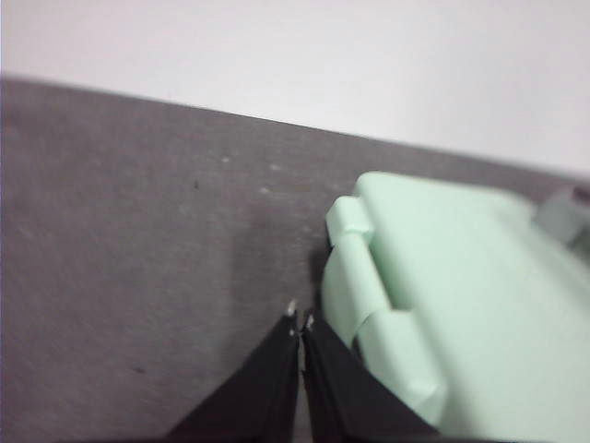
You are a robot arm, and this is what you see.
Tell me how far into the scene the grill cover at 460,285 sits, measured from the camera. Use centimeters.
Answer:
23.4 centimeters
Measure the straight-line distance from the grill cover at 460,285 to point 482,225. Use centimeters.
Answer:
9.2 centimeters
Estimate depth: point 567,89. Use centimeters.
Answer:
74.5 centimeters
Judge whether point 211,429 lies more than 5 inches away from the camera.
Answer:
no
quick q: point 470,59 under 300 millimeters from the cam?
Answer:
no
